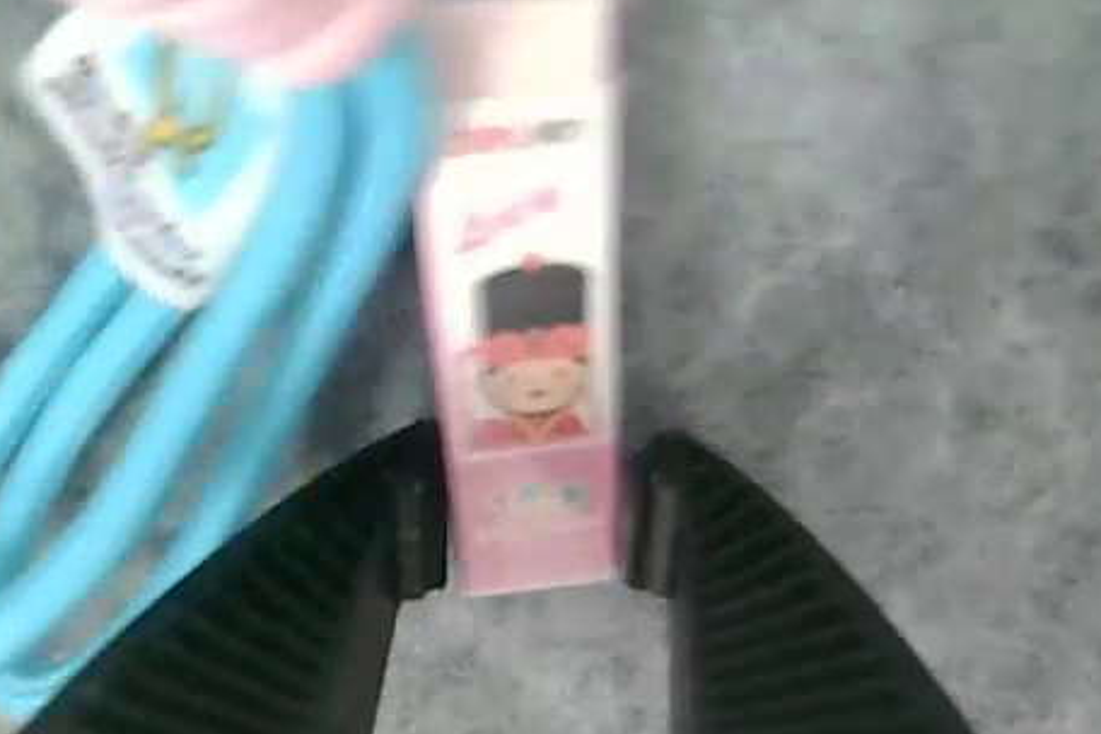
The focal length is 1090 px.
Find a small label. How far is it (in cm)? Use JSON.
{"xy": [165, 131], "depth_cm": 10.2}
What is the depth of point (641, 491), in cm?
11.8
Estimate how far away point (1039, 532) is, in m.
0.13
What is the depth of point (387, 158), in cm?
9.2
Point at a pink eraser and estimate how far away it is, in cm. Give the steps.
Position in the image: (520, 199)
Edge pixels: (423, 280), (616, 280)
Apparent size = 616 − 423 = 193 px
Physical size ≈ 1.9 cm
Distance = focal length × physical size / apparent size = 1090 × 1.9 / 193 = 10.7 cm
